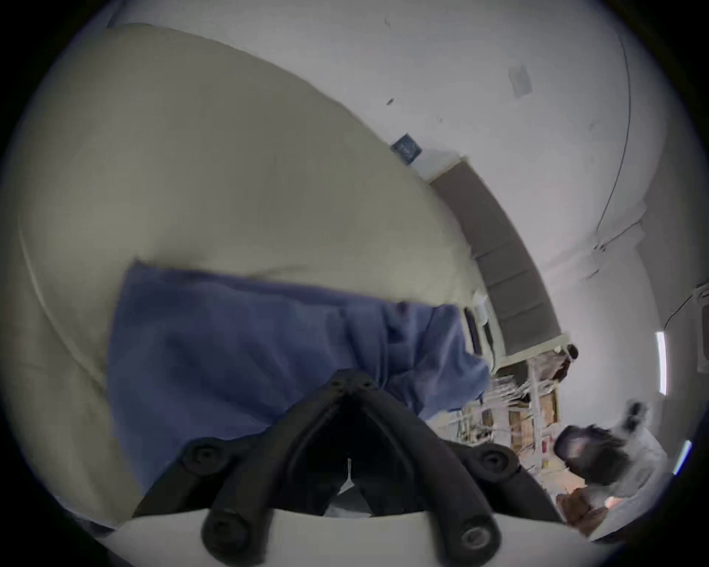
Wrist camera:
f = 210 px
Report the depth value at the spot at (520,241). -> 77.4 centimeters
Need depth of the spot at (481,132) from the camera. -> 92.7 centimeters
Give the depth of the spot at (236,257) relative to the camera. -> 14.2 centimeters
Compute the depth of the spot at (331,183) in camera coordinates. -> 29.0 centimeters
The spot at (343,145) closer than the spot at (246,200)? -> Nope
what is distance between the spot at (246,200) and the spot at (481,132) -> 146.5 centimeters
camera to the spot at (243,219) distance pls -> 15.8 centimeters
